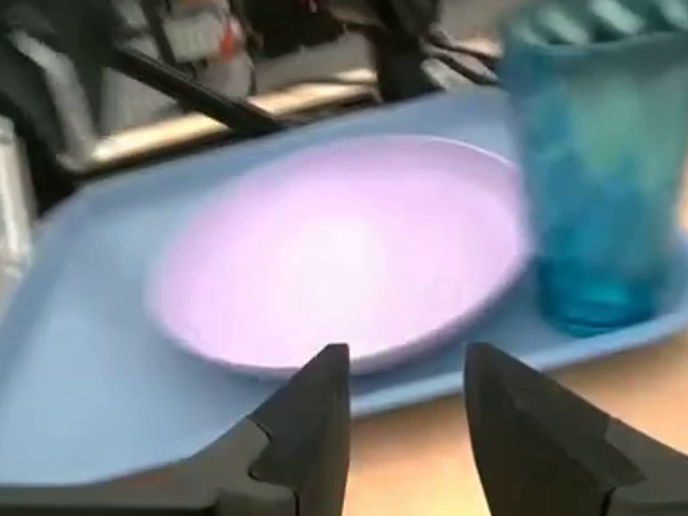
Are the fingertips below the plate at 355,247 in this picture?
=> Yes
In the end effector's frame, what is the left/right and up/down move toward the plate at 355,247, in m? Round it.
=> 0.01 m left; 0.07 m down
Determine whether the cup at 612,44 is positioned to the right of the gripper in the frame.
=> Yes
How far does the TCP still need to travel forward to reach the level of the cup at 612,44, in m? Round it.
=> About 0.12 m
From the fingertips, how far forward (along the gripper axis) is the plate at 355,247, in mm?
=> About 286 mm
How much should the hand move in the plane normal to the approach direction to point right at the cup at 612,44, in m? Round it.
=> 0.08 m right; 0.06 m up
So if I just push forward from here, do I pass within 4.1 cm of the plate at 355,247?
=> No
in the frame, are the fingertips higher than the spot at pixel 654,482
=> Yes
